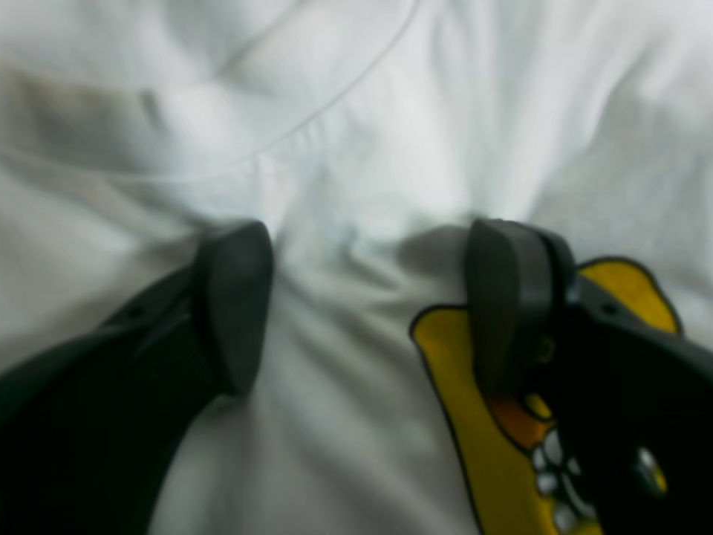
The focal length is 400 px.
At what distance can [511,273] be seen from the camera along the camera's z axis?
0.264 feet

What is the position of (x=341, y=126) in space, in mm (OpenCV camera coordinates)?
(-5, -47, 137)

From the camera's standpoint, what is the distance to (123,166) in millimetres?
138

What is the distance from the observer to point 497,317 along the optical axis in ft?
0.285

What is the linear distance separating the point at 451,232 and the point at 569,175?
4.9cm

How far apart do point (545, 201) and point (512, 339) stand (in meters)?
0.078

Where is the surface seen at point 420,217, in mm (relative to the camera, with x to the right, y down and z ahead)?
(22, -17, 135)

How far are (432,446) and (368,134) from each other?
4.07 inches

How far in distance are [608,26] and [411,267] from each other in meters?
0.116

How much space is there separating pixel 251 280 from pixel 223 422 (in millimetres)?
57

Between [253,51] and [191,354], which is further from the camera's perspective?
[253,51]

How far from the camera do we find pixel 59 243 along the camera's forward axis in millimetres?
138

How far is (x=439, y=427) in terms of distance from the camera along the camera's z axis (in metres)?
0.124

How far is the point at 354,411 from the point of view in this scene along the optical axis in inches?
4.99

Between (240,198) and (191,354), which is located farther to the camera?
(240,198)

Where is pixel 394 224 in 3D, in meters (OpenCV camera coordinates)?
(0.013, -0.014, 0.134)

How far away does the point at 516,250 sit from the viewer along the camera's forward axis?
0.079 meters

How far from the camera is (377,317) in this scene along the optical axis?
130 mm

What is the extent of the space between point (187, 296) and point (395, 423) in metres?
0.075

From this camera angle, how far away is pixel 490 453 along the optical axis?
0.120m
